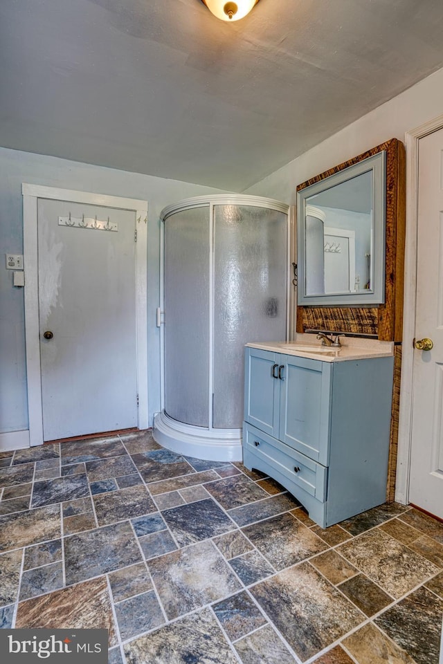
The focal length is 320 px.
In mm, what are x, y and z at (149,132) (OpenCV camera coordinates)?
(-494, -1365, 2197)

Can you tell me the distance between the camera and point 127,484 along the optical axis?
2.05 metres

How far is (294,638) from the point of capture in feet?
3.51

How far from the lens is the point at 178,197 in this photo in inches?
121

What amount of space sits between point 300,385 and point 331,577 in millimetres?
853

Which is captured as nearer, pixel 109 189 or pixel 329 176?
pixel 329 176

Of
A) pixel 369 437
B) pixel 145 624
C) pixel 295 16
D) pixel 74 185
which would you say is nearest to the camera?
pixel 145 624

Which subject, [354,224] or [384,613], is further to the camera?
[354,224]

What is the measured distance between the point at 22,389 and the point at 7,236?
1205 mm

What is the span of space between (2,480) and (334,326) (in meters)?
2.41

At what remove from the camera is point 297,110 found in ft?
6.37

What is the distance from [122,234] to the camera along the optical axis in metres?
2.85

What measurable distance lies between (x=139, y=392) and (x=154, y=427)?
342mm

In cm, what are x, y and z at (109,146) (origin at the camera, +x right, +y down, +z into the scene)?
(-83, -139, 240)

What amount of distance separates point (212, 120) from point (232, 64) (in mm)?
470

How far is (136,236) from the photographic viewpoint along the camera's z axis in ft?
9.48

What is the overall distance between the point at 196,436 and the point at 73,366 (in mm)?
1208

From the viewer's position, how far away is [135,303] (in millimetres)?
2916

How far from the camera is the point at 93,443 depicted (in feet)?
8.86

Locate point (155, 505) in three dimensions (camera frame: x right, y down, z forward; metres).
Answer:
(-0.38, 0.98, 1.83)

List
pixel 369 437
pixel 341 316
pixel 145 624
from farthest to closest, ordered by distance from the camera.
1. pixel 341 316
2. pixel 369 437
3. pixel 145 624

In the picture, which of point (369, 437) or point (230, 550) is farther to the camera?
point (369, 437)

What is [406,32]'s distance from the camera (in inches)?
54.8
